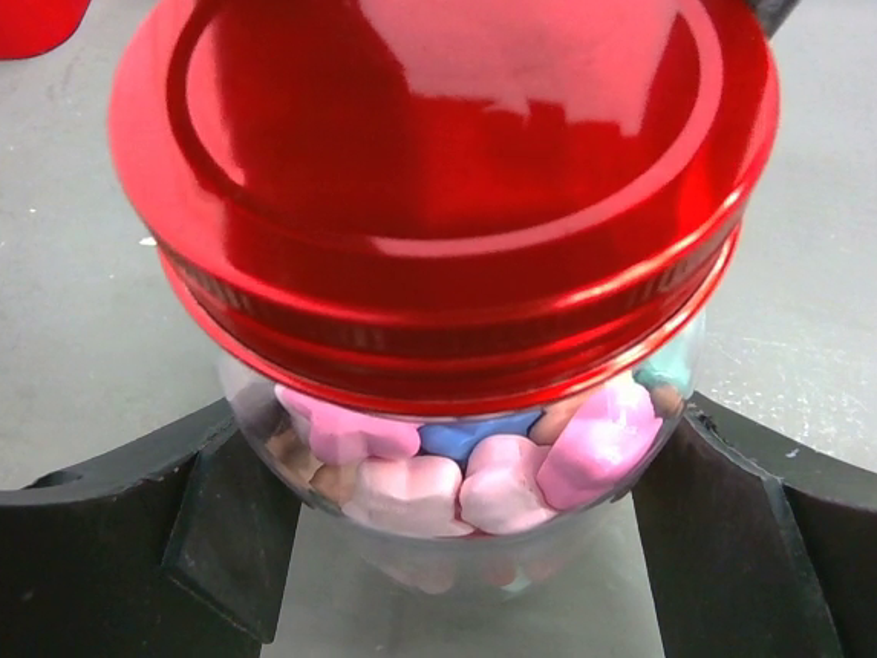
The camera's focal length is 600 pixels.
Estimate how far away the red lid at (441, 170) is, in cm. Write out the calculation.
Actual span ≈ 5.8 cm
Edges: (117, 170), (762, 170)
Span in the image = 762 − 117 = 645 px
Distance from the camera = focal length × actual span / span in the image = 600 × 5.8 / 645 = 5.4 cm
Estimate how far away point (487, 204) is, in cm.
5.2
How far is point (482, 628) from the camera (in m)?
0.150
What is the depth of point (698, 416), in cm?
10.0
